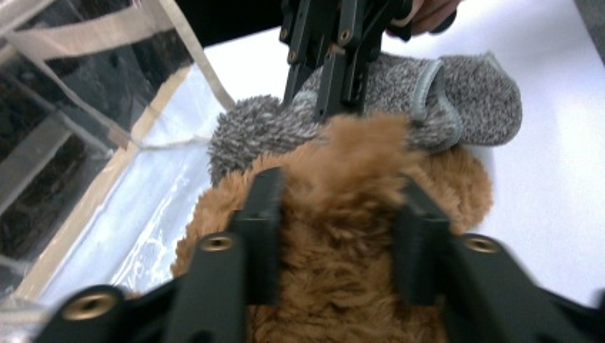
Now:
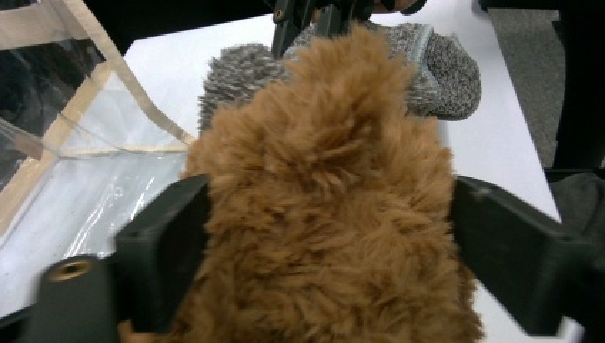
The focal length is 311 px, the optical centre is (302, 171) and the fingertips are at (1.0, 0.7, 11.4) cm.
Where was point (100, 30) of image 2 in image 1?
[188, 28]
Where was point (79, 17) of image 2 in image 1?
[171, 18]
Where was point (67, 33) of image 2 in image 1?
[159, 29]
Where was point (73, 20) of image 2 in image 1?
[166, 20]
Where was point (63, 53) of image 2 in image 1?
[154, 50]
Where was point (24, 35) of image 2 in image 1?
[123, 34]
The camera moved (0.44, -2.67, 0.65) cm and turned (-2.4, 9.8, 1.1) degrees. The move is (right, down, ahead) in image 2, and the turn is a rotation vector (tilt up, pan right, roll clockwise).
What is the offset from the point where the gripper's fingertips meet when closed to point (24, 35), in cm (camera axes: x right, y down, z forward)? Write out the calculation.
Match in image 1: (123, 34)
Lens distortion: small
Without the rotation = (123, 34) rotated by (2.4, -9.8, -1.1) degrees = (35, 4)
Shift in y = 4 - 35 = -31 px
Pixels from centre = 4 - 171 = -167 px
Depth = (focal length * move down - pixels from centre * move ahead) / shift = (311 * (-2.67) - (-167) * 0.65) / (-31) = (-830.37 - (-108.55)) / (-31) = -721.82 / (-31) = 23.3 cm
Right of the camera: about -21.0 cm
Down from the camera: about -10.3 cm
Offset = (right, down, depth) - fingertips = (-21.0, -10.3, 23.3) - (1.0, 0.7, 11.4) = (-22.0, -11.0, 11.9) cm
Between the fingers? no
